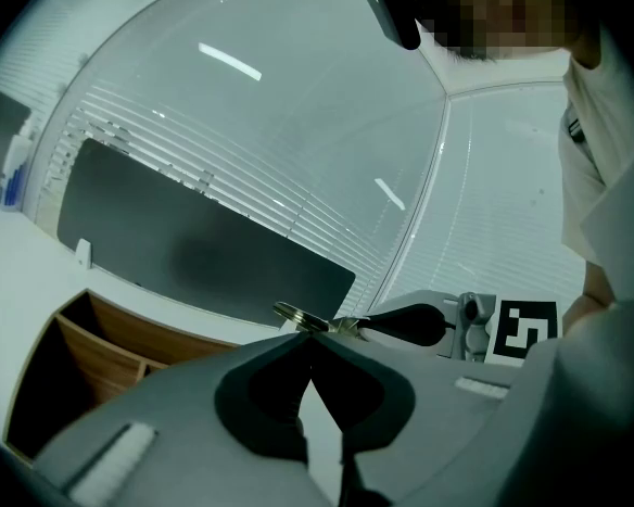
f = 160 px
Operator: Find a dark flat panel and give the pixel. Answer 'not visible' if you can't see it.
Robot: [201, 249]
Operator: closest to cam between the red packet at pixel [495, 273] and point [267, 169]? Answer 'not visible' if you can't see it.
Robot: not visible
